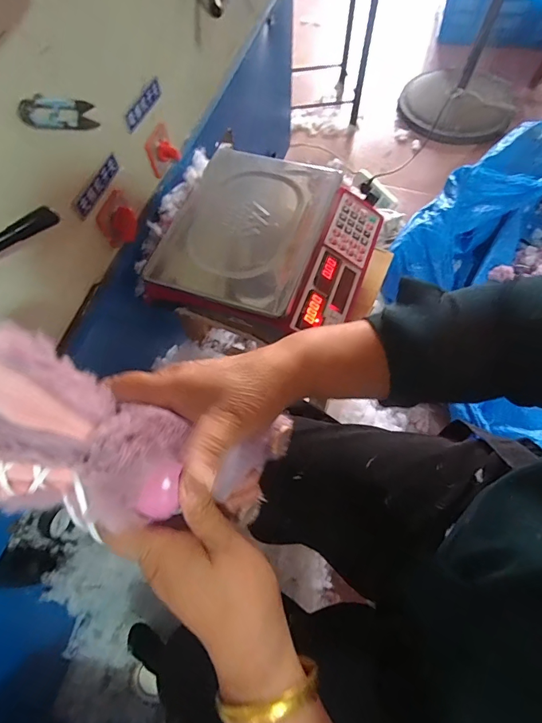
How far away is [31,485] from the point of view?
0.753 feet

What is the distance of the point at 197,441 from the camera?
0.221m

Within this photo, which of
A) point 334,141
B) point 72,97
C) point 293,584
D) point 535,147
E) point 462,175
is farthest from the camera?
point 334,141

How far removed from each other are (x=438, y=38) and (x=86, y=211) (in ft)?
6.458

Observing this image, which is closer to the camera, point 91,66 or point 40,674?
point 91,66

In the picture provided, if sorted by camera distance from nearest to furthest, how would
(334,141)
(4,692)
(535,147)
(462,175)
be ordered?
1. (4,692)
2. (462,175)
3. (535,147)
4. (334,141)

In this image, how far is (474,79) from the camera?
1.499 metres

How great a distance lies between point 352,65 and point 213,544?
1731 mm

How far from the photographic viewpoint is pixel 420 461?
444 millimetres

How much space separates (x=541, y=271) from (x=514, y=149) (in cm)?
43.4

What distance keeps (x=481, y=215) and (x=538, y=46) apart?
1160 millimetres

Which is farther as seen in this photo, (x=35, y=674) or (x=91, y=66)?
(x=35, y=674)

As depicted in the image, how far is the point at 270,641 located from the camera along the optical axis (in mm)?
231

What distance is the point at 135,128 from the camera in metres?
0.561

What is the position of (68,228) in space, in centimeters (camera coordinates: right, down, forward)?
(-25.9, -17.0, 51.4)

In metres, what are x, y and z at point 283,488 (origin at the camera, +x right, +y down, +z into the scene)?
(0.014, 0.144, 0.453)

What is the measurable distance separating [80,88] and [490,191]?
1.155 metres

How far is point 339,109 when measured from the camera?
4.923 feet

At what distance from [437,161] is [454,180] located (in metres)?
0.402

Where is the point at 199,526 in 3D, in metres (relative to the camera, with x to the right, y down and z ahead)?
(-0.043, 0.099, 0.242)

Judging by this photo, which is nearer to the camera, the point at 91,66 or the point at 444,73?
the point at 91,66

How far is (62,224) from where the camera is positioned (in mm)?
508

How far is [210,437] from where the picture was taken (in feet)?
0.737
